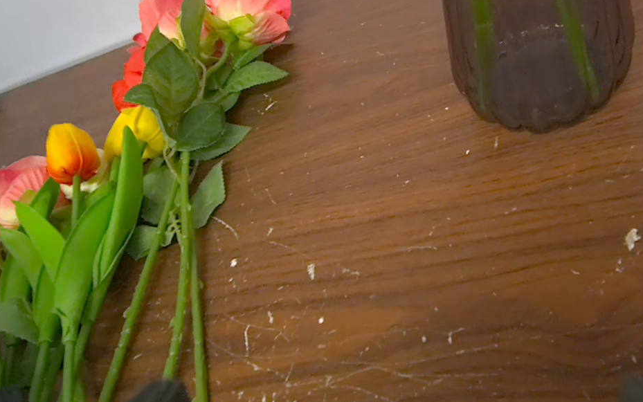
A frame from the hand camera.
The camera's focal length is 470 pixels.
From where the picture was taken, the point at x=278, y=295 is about 11.1 inches away.
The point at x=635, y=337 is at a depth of 7.2 inches.
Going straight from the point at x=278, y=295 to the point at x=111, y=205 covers 5.7 inches.
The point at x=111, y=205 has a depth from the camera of 13.6 inches.
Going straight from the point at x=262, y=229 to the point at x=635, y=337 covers 8.5 inches.
